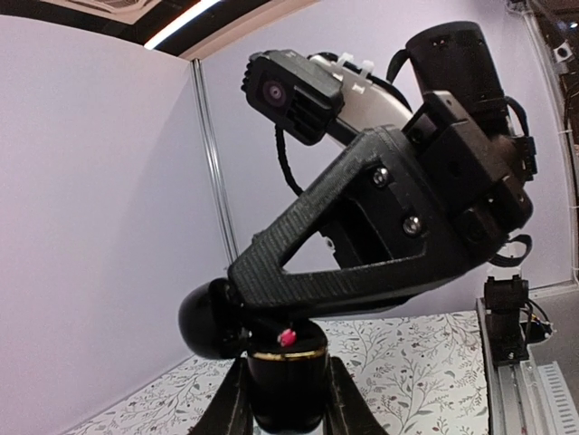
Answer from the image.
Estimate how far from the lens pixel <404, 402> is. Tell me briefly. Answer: Around 16.1 inches.
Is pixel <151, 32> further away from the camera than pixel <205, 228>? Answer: Yes
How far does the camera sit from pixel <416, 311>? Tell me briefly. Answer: It's about 30.1 inches away.
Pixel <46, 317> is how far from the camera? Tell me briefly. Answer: It's 18.6 inches away.
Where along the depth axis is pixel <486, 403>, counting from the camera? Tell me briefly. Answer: 13.2 inches or so.
